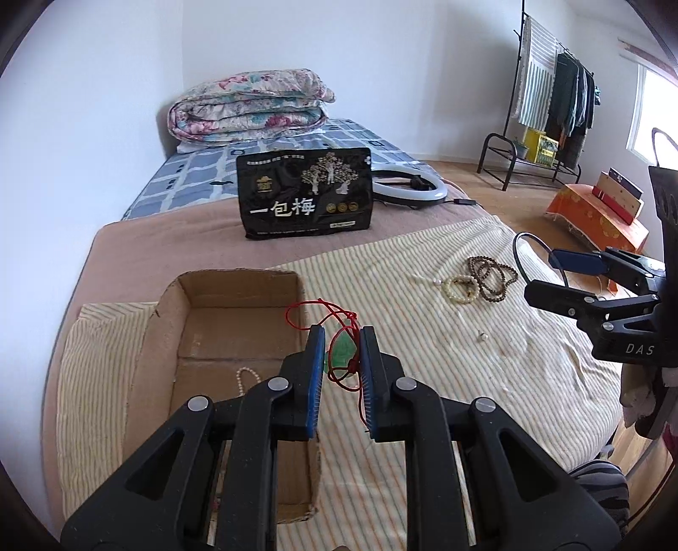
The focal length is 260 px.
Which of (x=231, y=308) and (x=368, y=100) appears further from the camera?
(x=368, y=100)

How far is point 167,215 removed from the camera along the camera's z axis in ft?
1.626

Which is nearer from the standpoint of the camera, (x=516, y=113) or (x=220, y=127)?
(x=220, y=127)

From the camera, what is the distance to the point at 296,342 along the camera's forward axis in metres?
0.292

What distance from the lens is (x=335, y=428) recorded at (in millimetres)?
225

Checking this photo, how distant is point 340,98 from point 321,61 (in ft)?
0.951

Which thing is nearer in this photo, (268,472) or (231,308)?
(268,472)

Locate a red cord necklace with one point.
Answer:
(343,320)

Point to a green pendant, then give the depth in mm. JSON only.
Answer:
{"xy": [341, 350], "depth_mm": 123}

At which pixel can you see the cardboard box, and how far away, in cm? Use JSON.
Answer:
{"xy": [237, 296], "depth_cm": 31.4}

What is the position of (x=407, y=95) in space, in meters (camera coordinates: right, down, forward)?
(0.474, -1.199, 1.493)

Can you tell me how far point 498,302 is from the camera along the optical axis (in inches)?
13.76

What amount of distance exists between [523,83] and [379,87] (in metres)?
1.098

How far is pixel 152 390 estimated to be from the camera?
7.67 inches

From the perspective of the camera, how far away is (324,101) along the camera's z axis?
39.15 inches

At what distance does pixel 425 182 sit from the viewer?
0.664 metres

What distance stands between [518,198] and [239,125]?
6.022 ft

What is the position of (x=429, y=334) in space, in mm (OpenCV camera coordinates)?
(115, 86, 316)

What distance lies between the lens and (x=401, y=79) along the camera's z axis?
140.3 centimetres

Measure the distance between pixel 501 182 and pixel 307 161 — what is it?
76.49 inches
